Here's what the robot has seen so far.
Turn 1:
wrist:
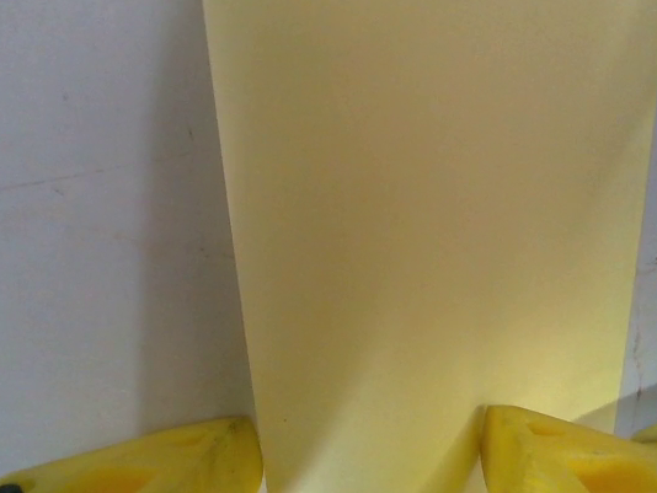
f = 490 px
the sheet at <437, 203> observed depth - 8.9 cm
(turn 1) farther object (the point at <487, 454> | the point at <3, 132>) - the point at <487, 454>
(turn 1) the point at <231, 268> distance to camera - 8.2 cm
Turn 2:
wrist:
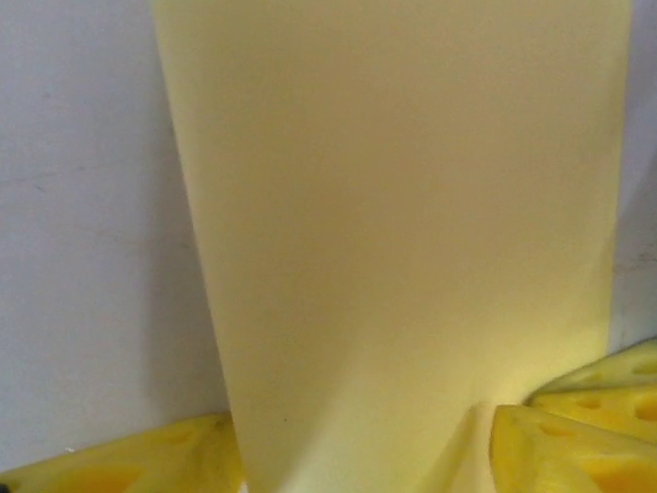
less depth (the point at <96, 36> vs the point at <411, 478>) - the point at <96, 36>
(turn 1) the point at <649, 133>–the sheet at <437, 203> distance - 5.1 cm
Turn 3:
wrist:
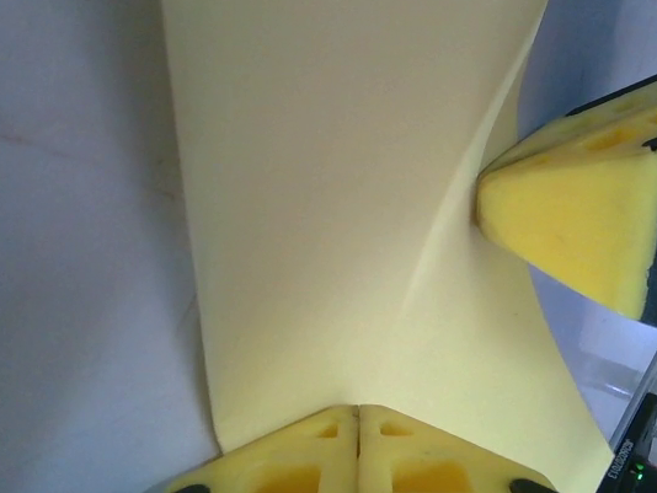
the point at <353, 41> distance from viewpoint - 7.7 cm
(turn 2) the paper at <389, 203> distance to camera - 8.7 cm
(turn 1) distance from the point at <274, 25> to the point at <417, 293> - 5.3 cm
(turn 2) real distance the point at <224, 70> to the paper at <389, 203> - 3.5 cm
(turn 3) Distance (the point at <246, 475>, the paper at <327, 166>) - 4.8 cm
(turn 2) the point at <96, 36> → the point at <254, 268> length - 4.1 cm
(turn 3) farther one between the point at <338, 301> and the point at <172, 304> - the point at <338, 301>
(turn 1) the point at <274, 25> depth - 7.4 cm
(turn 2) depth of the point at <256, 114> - 7.7 cm
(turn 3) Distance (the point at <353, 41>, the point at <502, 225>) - 5.5 cm
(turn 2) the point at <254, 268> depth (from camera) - 8.3 cm
